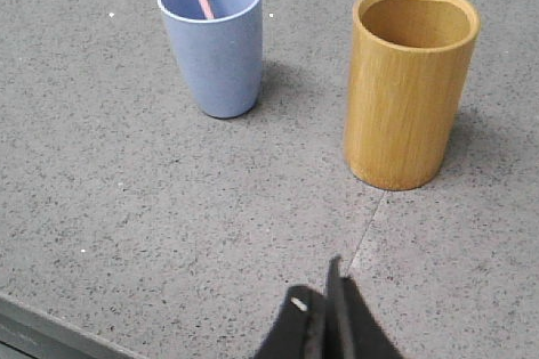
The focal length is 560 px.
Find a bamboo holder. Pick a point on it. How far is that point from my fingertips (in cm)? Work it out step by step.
Where the fingertips would meet: at (327, 326), depth ≈ 11.7 cm
Bamboo holder: at (413, 31), depth ≈ 40.8 cm
Forward = object depth - fingertip depth = 40.8 - 11.7 = 29.1 cm
Right of the fingertips ≈ 7.0 cm
Down from the fingertips ≈ -13.4 cm
Straight-line distance = sqrt(forward^2 + right^2 + down^2) = sqrt(29.1^2 + 7.0^2 + (-13.4)^2) = 32.8 cm
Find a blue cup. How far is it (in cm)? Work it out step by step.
Pixel: (218, 51)
Edge pixels: (171, 45), (262, 41)
Span in the image = sqrt((262 - 171)^2 + (45 - 41)^2) = 91 px
True span ≈ 7.1 cm
Depth = focal length * true span / span in the image = 560 * 7.1 / 91 = 43.7 cm
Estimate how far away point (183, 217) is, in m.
0.418
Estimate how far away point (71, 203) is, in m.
0.427
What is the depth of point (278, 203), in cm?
42.7
